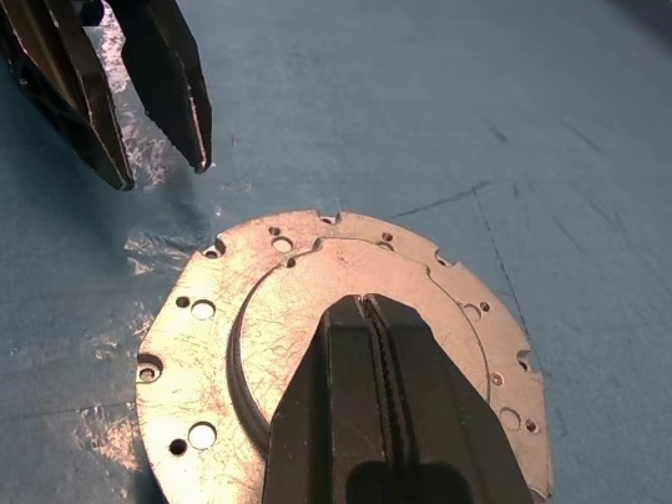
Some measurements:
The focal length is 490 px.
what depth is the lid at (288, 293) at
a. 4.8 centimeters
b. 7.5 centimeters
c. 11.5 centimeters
c.
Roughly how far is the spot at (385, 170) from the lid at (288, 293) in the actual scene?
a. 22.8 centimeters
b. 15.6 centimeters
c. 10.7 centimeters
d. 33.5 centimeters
b.
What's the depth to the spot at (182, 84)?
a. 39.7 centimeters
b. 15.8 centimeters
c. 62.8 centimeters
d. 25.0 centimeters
b.
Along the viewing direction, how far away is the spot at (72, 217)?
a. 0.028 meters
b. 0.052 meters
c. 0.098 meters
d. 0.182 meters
d.
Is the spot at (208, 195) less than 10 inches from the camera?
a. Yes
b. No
a.
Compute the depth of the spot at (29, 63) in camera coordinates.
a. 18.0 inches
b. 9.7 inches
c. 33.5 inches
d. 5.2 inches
d.
